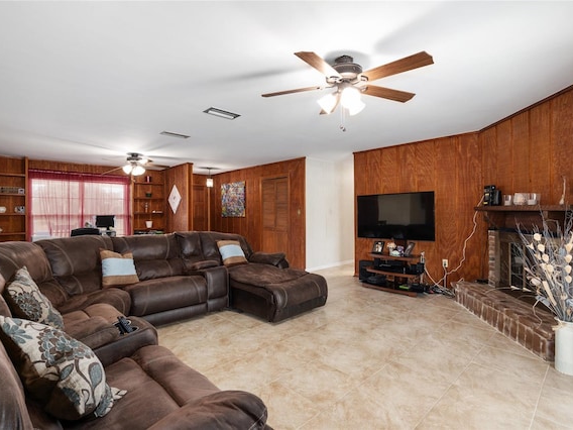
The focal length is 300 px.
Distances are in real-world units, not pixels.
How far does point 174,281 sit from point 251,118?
218 cm

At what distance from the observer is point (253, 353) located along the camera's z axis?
2747mm

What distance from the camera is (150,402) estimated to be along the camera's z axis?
1.27 meters

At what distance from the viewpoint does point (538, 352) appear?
272 centimetres

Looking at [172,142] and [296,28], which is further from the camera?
[172,142]

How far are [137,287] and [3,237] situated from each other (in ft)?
16.5

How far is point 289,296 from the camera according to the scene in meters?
3.48

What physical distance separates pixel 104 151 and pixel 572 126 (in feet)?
22.3

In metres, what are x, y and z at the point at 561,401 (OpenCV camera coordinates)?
(1.87, 1.27, 2.11)

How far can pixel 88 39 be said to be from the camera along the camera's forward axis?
2.01m

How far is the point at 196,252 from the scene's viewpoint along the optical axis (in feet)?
14.3

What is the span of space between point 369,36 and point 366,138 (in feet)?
9.61

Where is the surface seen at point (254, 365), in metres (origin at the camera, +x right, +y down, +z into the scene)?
(-0.27, 1.27, 2.54)

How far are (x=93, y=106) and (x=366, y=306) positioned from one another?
4119 mm

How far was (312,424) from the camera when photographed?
1.85 metres

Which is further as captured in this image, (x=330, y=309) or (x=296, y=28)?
(x=330, y=309)

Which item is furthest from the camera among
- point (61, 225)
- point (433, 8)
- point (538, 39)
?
point (61, 225)

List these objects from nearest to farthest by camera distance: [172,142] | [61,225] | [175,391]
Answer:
[175,391] → [172,142] → [61,225]

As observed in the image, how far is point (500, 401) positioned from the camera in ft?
6.88

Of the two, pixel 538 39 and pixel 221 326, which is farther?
pixel 221 326

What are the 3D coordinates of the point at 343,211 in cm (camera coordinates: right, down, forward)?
(138, -9, 742)

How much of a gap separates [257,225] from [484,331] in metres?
5.20

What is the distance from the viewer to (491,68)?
8.35ft
